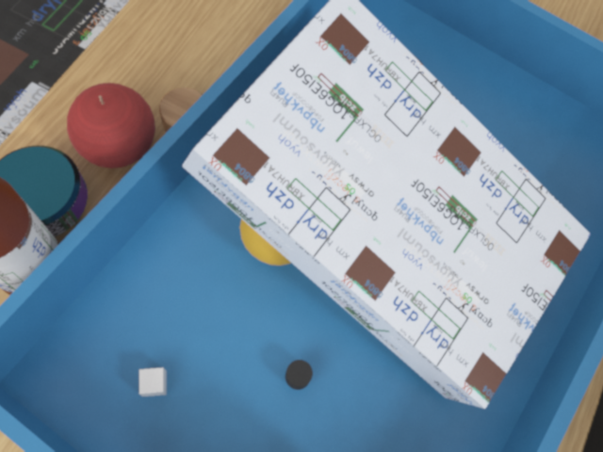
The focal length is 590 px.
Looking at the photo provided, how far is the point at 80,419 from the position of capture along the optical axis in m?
0.490

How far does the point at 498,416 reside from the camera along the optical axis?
0.517 metres

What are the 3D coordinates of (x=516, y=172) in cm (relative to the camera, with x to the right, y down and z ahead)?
(17.9, -4.4, 49.6)

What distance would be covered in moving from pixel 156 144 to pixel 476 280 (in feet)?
0.950

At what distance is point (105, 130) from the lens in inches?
20.61

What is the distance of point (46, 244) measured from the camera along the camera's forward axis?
47.2 cm

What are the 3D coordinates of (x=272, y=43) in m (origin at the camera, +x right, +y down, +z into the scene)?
(-0.028, -0.176, 0.574)

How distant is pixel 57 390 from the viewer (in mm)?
498

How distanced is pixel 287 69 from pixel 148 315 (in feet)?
0.818

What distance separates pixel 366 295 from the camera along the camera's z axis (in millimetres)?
438

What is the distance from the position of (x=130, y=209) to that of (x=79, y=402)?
168mm

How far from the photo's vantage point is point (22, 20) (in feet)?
4.526

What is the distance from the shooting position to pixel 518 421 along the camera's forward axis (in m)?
0.513

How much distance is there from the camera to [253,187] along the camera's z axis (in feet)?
1.374

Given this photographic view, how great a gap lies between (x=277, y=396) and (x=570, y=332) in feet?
0.876

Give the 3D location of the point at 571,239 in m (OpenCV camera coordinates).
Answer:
(0.229, 0.012, 0.507)

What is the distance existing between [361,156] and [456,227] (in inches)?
3.78

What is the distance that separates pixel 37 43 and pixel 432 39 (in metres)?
1.039
